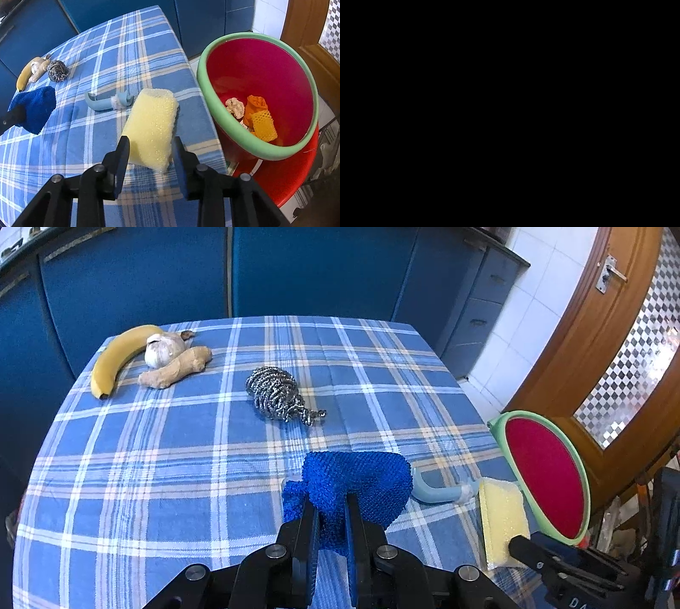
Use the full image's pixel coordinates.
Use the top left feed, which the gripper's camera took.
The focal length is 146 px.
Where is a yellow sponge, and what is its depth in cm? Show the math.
Location: (152, 121)
Endpoints: (124, 125), (173, 132)
Apparent span = √((173 − 124)² + (132 − 125)²) = 49 px
Physical span ≈ 5.0 cm
Distance from the camera = focal length × physical span / apparent span = 146 × 5.0 / 49 = 14.9 cm
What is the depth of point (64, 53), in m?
0.336
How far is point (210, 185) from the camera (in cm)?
6.1
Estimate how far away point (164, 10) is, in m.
0.592
